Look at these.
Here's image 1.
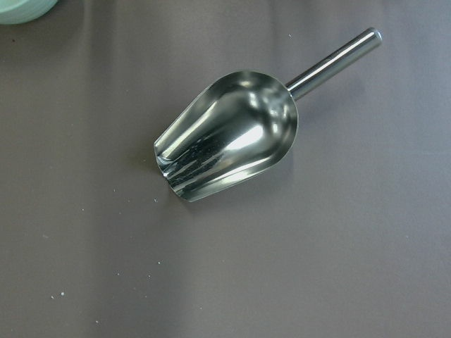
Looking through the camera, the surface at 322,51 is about 34.9 centimeters away.
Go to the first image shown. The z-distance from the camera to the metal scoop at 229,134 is 31.7 centimeters.
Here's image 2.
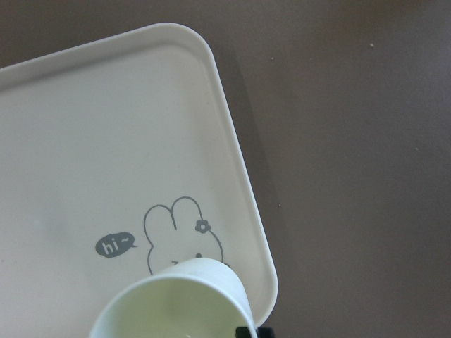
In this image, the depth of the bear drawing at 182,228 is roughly 23.2 centimeters.
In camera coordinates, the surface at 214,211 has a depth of 23.2 centimeters.
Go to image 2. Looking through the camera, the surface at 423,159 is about 23.1 centimeters away.
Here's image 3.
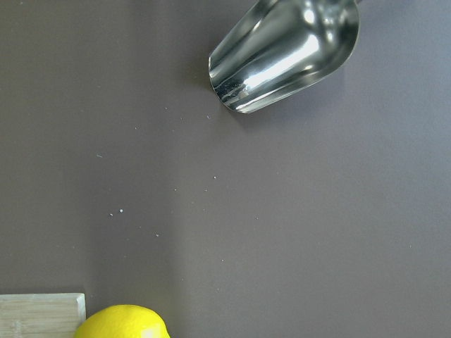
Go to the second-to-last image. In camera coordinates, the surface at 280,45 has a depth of 23.8 centimeters.
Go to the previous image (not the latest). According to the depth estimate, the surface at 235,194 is 23.2 centimeters from the camera.
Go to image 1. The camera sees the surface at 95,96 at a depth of 34.8 centimeters.
